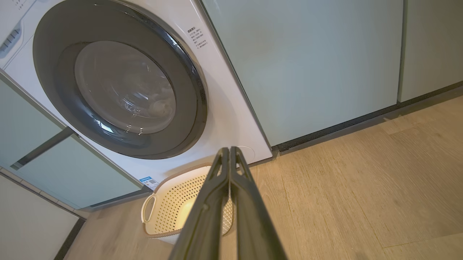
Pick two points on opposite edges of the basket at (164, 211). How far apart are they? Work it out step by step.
Physical size: about 24.6 cm
Edges: (152, 238), (183, 170)
Apparent size = sqrt((183 - 152)^2 + (238 - 170)^2) = 75 px
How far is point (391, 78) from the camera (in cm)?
50.0
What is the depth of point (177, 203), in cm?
73.7
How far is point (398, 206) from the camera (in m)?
0.432
